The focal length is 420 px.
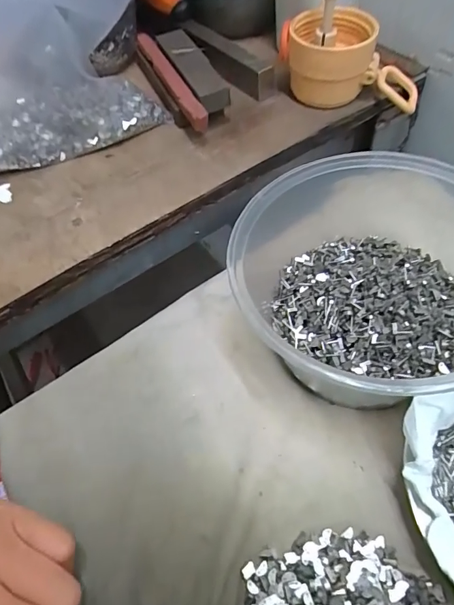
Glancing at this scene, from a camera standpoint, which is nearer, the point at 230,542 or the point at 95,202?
the point at 230,542

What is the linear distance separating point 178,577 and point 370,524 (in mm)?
91

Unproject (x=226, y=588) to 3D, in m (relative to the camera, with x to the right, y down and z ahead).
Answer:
(0.000, 0.126, 0.186)

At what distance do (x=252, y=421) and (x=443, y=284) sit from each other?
0.433 ft

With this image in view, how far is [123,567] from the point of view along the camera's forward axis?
0.198 m

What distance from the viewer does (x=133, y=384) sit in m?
0.253

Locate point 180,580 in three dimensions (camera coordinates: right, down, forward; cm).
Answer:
(-2.1, 12.5, 19.1)

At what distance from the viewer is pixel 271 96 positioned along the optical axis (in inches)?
13.81

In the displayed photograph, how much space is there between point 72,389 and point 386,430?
18.5cm

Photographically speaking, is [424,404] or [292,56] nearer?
[424,404]

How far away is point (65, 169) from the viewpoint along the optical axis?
1.070 feet

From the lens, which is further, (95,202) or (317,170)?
(95,202)

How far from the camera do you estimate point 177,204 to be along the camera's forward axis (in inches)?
11.50

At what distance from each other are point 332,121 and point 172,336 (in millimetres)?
204

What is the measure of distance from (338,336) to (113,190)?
193 millimetres

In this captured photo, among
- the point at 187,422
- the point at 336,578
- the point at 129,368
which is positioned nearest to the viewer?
the point at 336,578

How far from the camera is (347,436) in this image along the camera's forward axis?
0.223 meters

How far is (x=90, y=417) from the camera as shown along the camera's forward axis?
246 millimetres

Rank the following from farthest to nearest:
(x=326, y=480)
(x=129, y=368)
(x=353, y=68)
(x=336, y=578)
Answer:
1. (x=353, y=68)
2. (x=129, y=368)
3. (x=326, y=480)
4. (x=336, y=578)

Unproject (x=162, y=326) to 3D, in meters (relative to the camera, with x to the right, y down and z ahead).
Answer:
(-0.042, 0.016, 0.278)

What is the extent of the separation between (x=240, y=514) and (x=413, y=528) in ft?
0.264

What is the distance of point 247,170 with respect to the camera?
30.4 centimetres

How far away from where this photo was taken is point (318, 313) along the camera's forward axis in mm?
237
